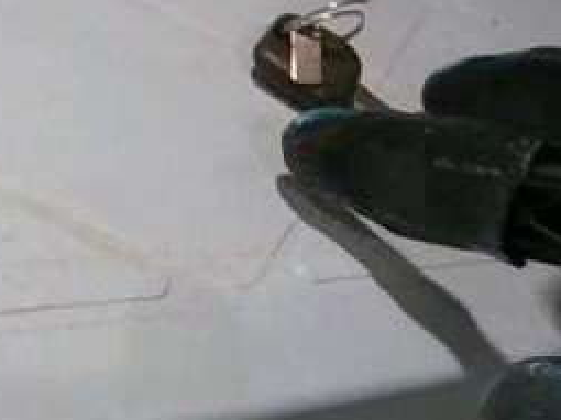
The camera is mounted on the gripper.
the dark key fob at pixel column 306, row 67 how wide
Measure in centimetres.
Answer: Approx. 3.3 cm
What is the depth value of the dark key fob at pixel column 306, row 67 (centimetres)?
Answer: Approx. 25.9 cm
